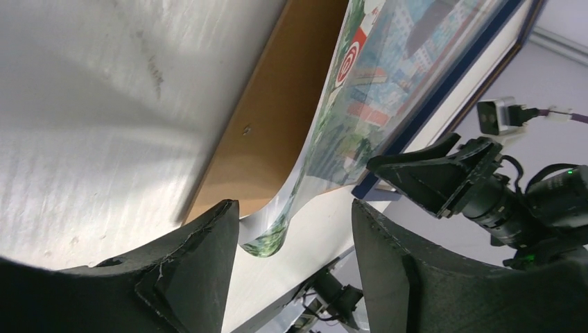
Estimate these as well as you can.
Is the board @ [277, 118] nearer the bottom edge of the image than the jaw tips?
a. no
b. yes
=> a
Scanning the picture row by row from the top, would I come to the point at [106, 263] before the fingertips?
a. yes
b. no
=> b
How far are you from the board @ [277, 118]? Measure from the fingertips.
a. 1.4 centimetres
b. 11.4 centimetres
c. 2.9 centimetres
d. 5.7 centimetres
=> d
